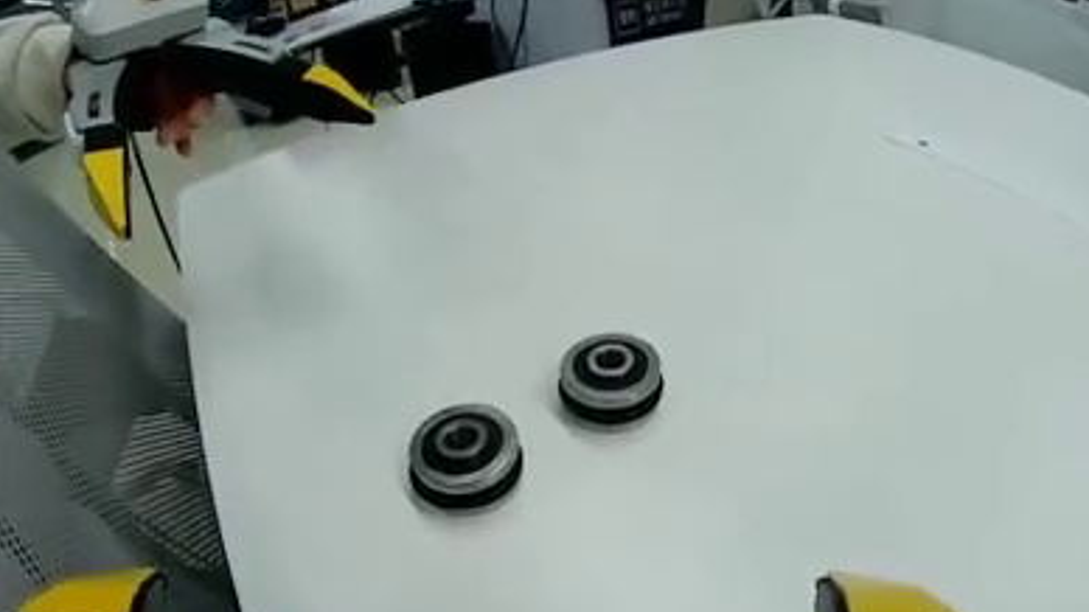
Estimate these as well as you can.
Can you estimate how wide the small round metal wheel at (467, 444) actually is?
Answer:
4.1 centimeters.
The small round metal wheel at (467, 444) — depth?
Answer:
21.7 centimeters.
